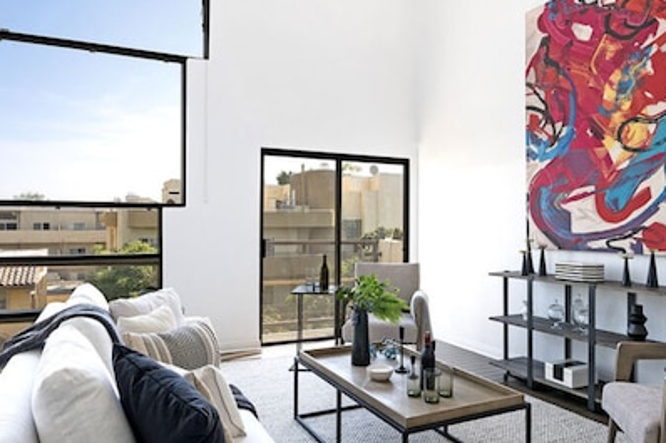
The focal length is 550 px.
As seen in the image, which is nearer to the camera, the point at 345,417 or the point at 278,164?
the point at 345,417

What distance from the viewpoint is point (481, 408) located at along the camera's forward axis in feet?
8.29

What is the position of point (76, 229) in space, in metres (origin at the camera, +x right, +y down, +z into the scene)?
(-2.28, 0.07, 5.09)

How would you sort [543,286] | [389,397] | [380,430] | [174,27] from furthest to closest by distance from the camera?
[174,27]
[543,286]
[380,430]
[389,397]

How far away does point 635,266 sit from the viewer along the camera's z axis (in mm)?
3847

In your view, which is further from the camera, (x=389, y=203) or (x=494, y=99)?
(x=389, y=203)

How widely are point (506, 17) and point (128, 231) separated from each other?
4.06 m

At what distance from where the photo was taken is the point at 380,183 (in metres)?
6.44

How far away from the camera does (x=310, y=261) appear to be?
606cm

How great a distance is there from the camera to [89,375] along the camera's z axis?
157cm

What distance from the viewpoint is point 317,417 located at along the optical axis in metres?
3.61

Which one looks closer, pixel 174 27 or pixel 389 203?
pixel 174 27

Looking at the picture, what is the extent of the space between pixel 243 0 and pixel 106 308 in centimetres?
363

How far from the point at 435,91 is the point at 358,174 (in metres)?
1.27

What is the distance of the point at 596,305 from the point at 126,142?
434 cm

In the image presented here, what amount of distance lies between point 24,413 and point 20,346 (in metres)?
0.96

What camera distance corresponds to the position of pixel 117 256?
5.22 metres

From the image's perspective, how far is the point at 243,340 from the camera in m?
5.58

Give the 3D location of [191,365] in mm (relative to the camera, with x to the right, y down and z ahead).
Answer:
(-702, 720, 2827)

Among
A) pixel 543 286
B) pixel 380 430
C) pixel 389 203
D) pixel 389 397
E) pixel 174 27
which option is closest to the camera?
pixel 389 397

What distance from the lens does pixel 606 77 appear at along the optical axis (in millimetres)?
3987

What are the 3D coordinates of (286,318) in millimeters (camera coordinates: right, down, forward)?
(-476, 1028, 5919)

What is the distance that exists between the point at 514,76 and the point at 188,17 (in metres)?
3.22
